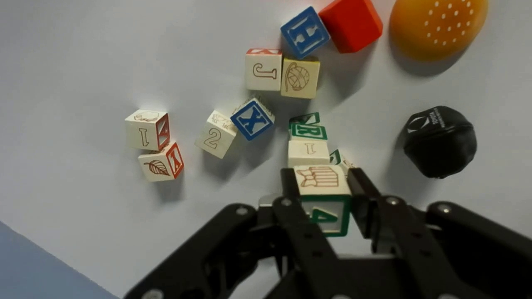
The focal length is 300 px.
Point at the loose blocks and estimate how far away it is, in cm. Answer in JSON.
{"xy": [264, 72], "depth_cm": 25.1}
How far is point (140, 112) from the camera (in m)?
0.302
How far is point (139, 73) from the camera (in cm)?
29.4
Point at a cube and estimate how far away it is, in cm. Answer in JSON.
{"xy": [318, 179], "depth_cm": 16.6}
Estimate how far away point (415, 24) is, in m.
0.239
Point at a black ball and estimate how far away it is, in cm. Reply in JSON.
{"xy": [442, 145], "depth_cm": 25.2}
